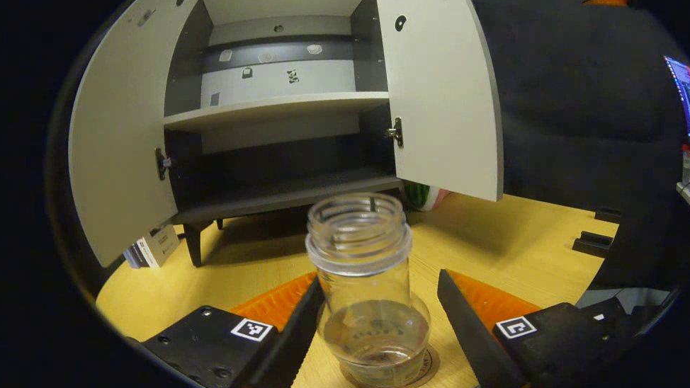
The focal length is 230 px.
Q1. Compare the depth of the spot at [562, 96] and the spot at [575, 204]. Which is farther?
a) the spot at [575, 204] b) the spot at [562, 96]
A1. a)

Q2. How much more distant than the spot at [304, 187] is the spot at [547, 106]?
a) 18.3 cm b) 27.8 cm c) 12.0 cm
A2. c)

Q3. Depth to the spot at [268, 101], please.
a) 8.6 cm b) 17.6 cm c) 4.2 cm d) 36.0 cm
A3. d)

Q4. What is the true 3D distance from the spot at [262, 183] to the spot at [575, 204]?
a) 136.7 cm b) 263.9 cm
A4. a)

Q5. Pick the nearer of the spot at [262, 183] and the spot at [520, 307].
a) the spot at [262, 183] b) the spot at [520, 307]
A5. b)

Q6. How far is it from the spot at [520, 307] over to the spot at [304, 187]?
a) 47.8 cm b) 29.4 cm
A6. a)

